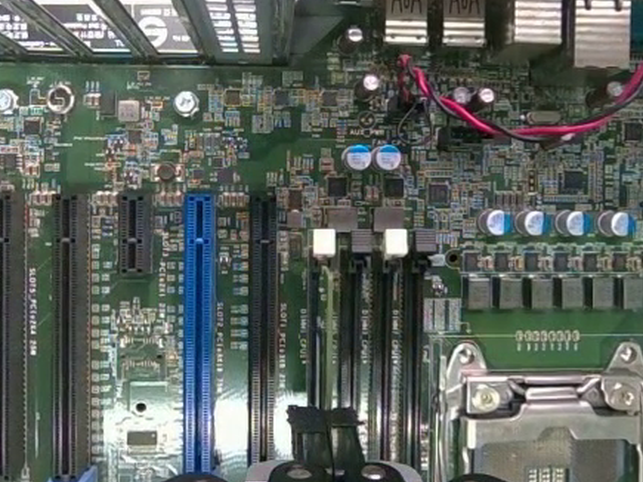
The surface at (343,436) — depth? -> Roughly 13.7 cm.
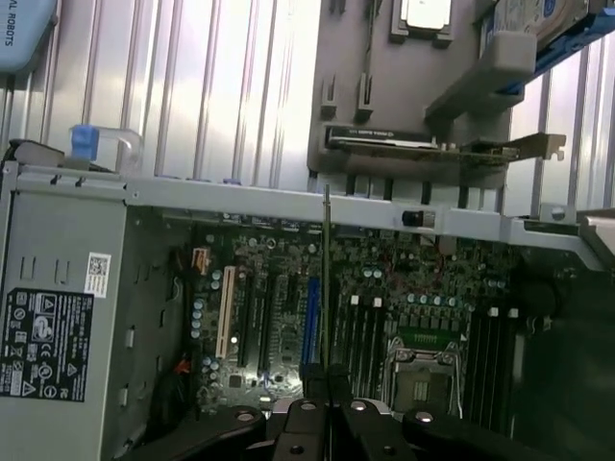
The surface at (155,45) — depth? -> Roughly 38.9 cm.
